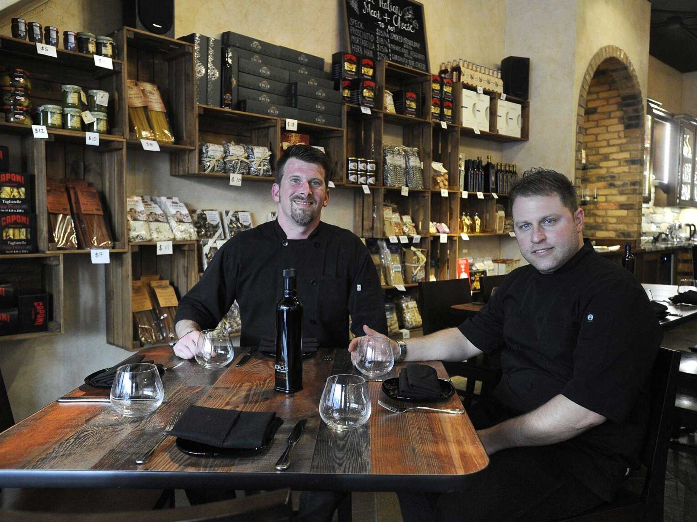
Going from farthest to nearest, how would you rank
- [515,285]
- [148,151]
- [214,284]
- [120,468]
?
[148,151]
[214,284]
[515,285]
[120,468]

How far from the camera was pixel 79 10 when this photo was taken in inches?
114

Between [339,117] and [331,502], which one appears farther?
[339,117]

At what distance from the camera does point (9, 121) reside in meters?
2.47

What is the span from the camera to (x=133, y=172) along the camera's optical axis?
318cm

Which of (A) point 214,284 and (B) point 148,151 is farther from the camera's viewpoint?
(B) point 148,151

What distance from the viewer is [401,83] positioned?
4706mm

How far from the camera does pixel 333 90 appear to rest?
3.81 meters

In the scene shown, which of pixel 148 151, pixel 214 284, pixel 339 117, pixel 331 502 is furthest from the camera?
pixel 339 117

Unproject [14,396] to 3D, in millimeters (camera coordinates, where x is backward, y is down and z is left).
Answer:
(-2824, 691, 1703)

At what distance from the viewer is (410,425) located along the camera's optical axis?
1.24 meters

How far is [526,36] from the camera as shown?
5.75m

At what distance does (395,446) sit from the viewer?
1113 mm

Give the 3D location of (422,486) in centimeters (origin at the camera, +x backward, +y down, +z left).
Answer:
(-99, 40, -13)

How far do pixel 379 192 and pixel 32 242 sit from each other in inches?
96.0

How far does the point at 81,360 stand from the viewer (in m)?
3.05

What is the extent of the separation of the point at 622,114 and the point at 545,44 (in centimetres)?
182

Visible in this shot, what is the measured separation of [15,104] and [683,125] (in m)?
9.35

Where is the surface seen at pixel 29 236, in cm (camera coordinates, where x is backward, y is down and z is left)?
(-254, -11, 146)

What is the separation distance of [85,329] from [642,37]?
7.09 m

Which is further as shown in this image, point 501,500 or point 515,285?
point 515,285

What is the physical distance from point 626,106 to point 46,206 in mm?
6573

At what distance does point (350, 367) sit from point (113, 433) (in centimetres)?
72
